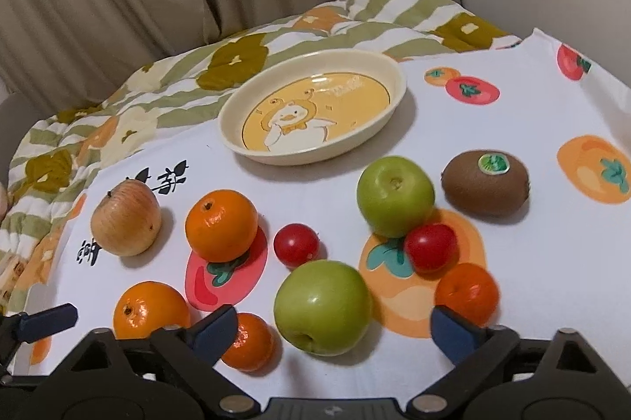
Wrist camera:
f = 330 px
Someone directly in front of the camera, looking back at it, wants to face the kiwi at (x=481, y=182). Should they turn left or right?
Left

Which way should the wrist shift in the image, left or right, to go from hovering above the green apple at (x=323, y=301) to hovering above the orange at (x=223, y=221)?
Left

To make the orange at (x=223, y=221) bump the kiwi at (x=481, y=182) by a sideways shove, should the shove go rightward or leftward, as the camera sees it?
Rightward

